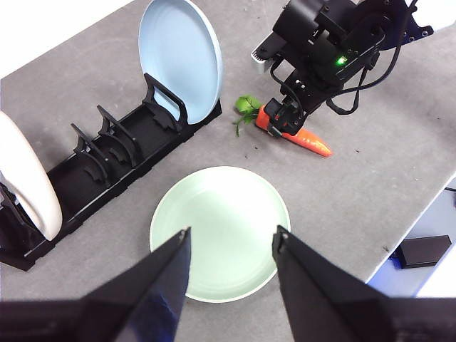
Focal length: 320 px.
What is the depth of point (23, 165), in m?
0.36
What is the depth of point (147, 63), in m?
0.57
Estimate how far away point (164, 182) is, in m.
0.53
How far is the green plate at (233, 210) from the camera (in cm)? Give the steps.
Physical span ~ 19.7 cm
Edges: (182, 180), (264, 284)
Apparent span = sqrt((264 - 182)**2 + (284 - 180)**2) = 132 px
Distance = focal length * physical span / apparent span = 320 * 19.7 / 132 = 47.8 cm
